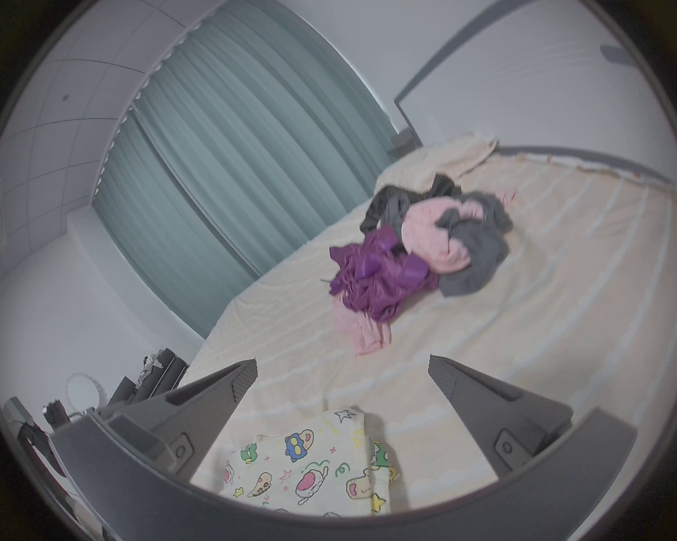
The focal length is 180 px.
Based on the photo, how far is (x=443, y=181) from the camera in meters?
0.449

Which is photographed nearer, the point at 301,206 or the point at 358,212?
the point at 358,212

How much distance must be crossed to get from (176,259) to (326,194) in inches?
69.73

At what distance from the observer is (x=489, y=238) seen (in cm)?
23.2

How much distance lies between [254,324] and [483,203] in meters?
0.838

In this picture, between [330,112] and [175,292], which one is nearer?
[330,112]

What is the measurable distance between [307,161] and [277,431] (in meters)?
1.543

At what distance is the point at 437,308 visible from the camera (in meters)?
0.265

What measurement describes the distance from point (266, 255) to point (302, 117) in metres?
1.215

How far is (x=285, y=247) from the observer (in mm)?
1609

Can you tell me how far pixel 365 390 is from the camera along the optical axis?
238 mm

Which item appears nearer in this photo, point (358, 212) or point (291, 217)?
point (358, 212)

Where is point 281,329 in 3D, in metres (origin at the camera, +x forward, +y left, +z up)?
(0.543, 0.176, -0.179)

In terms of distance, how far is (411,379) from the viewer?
0.211m

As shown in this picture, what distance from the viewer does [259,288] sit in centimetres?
115.4

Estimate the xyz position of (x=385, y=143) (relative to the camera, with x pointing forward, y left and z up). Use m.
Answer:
(1.295, -0.392, 1.057)

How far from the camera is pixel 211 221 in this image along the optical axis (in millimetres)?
1461

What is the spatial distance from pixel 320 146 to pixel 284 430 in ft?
5.176

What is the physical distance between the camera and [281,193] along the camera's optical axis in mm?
1389

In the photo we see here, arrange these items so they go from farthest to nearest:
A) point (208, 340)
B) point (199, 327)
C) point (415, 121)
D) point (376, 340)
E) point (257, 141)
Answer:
1. point (199, 327)
2. point (257, 141)
3. point (208, 340)
4. point (415, 121)
5. point (376, 340)

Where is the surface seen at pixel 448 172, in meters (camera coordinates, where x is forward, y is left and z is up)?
(0.541, -0.394, 0.354)

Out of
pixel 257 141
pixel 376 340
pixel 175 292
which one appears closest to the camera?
pixel 376 340

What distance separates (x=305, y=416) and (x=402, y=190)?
1.980 feet
